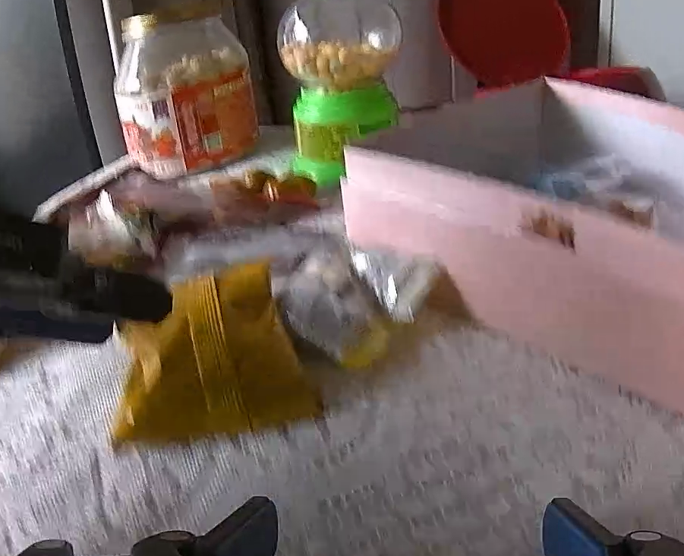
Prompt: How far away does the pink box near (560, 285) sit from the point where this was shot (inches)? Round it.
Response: 8 inches

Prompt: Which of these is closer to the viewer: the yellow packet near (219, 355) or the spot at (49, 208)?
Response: The yellow packet near (219, 355)

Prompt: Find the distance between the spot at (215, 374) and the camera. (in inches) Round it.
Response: 8 inches

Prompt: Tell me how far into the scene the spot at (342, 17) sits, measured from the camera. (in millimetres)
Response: 351 millimetres

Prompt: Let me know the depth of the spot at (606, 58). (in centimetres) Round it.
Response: 78 centimetres

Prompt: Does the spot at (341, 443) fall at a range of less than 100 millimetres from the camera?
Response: No

